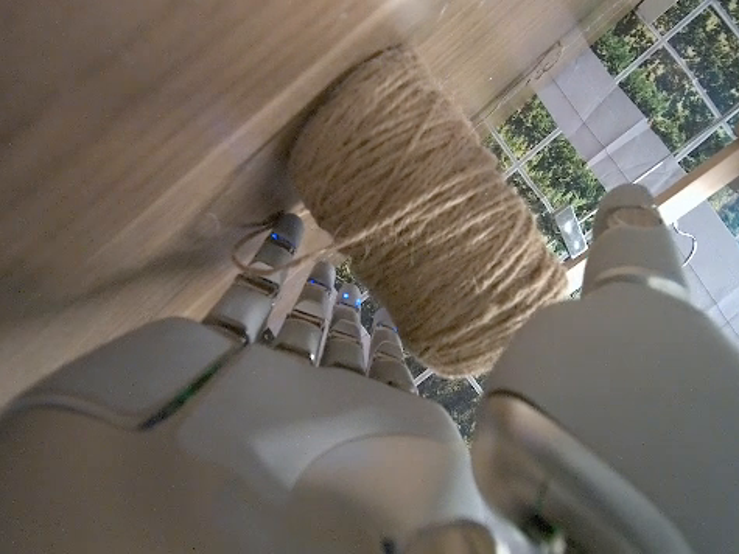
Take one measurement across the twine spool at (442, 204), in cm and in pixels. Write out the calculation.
Real size: about 6.0 cm
Edge pixels: (354, 268), (495, 166)
Size in pixels = sqrt((495 - 354)^2 + (268 - 166)^2) = 174 px
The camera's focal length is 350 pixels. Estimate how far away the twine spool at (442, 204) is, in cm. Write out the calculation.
Distance = focal length * real size / size in pixels = 350 * 6.0 / 174 = 12.1 cm
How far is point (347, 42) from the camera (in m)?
0.097
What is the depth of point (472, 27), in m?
0.157
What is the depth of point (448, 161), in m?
0.113
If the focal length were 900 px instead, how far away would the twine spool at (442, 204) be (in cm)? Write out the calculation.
Distance = focal length * real size / size in pixels = 900 * 6.0 / 174 = 31.0 cm
